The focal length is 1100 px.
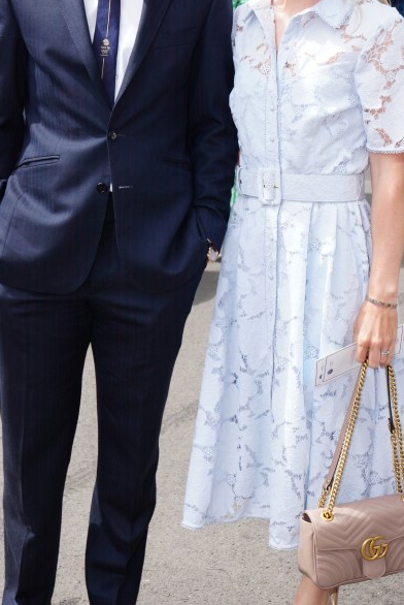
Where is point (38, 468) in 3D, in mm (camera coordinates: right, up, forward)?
(-420, -425, 2835)

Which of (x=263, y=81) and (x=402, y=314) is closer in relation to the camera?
(x=263, y=81)

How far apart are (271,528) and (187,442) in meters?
1.47

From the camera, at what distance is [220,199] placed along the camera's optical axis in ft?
8.86

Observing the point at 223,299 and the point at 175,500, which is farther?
the point at 175,500

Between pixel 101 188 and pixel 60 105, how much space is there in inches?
8.5

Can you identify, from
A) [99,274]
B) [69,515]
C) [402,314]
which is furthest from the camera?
[402,314]

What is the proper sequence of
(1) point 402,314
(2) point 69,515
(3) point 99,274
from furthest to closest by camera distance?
1. (1) point 402,314
2. (2) point 69,515
3. (3) point 99,274

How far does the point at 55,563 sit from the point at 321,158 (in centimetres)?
129

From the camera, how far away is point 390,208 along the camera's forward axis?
105 inches

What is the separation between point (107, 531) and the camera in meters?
2.90

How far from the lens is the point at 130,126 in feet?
8.30

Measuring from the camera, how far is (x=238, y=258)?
9.19 feet

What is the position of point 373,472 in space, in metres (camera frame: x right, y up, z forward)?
(0.45, -0.45, 2.94)

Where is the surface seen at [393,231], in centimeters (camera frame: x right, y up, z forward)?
(47, 17, 269)

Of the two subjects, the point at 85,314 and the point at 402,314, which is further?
the point at 402,314

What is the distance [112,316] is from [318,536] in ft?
2.40

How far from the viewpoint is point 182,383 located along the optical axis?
4.97 meters

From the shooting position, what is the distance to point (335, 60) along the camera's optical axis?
8.54ft

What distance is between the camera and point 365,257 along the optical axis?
2799 mm

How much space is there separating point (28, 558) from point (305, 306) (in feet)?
3.20

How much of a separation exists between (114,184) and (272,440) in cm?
82

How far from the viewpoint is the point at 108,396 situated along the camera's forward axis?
9.19 feet
